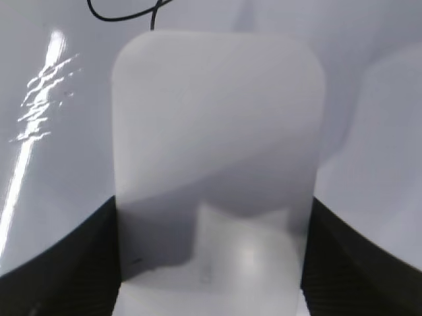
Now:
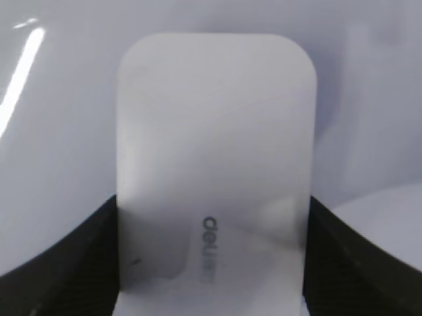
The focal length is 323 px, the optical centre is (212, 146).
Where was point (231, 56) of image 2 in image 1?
out of view
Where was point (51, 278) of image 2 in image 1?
on the gripper
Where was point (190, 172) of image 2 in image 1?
out of view
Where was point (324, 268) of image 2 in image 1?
on the gripper
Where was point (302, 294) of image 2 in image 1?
on the gripper
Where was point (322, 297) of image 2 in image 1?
on the gripper
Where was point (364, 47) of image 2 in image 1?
out of view
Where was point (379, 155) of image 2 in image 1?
out of view
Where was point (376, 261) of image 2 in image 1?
on the gripper
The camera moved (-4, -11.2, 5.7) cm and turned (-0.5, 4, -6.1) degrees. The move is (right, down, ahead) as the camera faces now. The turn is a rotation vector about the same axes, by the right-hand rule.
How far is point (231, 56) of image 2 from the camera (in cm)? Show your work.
In image 1: out of view, so can't triangulate
Depth by eye ~ 9.4 cm
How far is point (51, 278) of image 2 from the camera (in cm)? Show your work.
In image 1: it moves with the camera, so can't triangulate
Depth by eye ~ 6.9 cm
